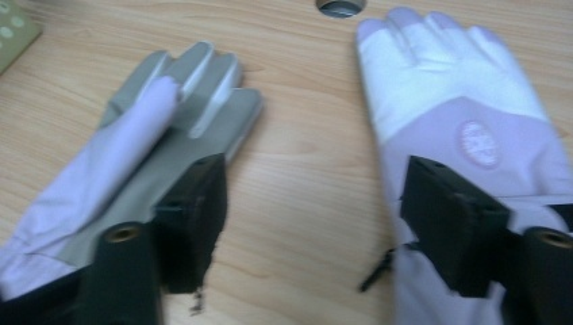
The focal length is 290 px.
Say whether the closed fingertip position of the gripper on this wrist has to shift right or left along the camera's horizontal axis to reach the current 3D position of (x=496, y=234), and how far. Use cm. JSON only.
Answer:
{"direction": "right", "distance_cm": 4.0}

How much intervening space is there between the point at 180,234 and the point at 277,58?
22.1 centimetres

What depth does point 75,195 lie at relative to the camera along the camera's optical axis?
0.177 meters

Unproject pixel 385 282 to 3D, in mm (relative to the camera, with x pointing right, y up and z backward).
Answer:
(59, -71, -173)

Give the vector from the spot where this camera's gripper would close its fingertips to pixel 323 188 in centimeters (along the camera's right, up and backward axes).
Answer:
(1.7, -1.2, -9.0)

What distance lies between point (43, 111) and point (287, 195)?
0.231 m

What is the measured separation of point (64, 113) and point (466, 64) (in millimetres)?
320

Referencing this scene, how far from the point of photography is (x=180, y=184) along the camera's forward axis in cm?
7.7

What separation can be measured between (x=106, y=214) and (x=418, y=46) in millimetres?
231

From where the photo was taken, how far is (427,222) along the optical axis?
8.4 centimetres

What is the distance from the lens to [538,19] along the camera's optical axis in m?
0.254

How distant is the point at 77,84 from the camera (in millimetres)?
268

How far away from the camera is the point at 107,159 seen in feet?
0.568

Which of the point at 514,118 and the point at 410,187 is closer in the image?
the point at 410,187

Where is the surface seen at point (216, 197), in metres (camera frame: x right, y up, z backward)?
(-0.020, -0.010, -0.087)

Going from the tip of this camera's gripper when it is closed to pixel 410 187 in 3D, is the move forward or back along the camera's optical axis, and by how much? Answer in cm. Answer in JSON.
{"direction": "back", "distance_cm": 1.8}

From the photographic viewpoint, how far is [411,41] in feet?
0.686

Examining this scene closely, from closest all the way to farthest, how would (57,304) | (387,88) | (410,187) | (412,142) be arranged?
1. (57,304)
2. (410,187)
3. (412,142)
4. (387,88)

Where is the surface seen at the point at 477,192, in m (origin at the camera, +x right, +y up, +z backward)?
(0.048, -0.008, -0.073)

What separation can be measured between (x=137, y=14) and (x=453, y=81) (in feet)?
1.009

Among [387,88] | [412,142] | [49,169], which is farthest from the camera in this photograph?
[49,169]

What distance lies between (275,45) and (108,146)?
166 millimetres

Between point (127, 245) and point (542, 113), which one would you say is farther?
point (542, 113)

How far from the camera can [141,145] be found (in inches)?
6.82

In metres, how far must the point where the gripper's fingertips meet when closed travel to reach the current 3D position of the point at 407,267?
0.084

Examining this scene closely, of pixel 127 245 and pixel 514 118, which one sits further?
pixel 514 118

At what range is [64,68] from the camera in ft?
0.916
